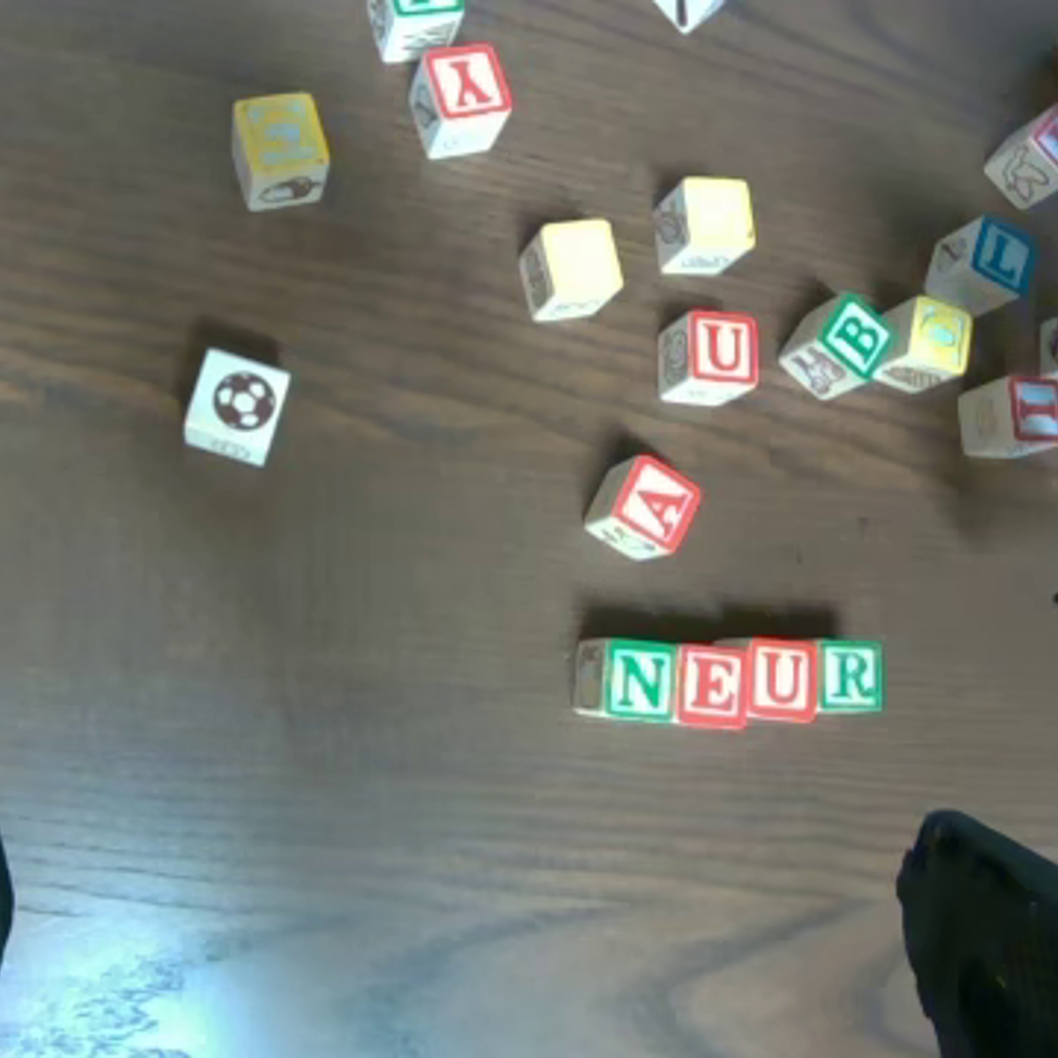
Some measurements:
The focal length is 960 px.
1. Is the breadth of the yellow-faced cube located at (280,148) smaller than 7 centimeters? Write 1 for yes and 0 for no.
1
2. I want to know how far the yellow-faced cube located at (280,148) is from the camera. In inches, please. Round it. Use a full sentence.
The camera is separated from the yellow-faced cube located at (280,148) by 14 inches.
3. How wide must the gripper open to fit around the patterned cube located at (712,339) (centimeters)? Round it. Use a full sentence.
Edge to edge, the patterned cube located at (712,339) spans 4 centimeters.
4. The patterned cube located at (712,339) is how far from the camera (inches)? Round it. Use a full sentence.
The z-distance from the camera to the patterned cube located at (712,339) is 15 inches.
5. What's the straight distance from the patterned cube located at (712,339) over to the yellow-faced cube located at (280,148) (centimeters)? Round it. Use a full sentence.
Measured point to point, the patterned cube located at (712,339) and the yellow-faced cube located at (280,148) are 18 centimeters apart.
